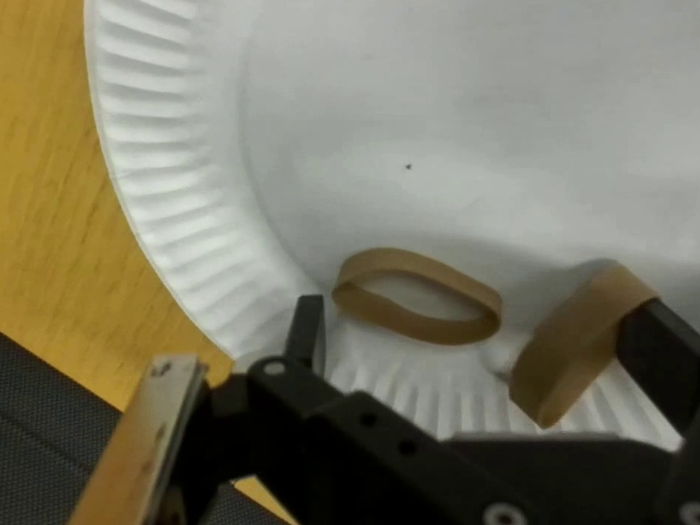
Question: If a marble started at the white paper plate at (515, 131) and rolled straight toward the right edge of the photo, would it cross the photo's centre line?
Answer: no

Question: Is the part of the white paper plate at (515, 131) lost if only the right half of the frame is kept?
Answer: no

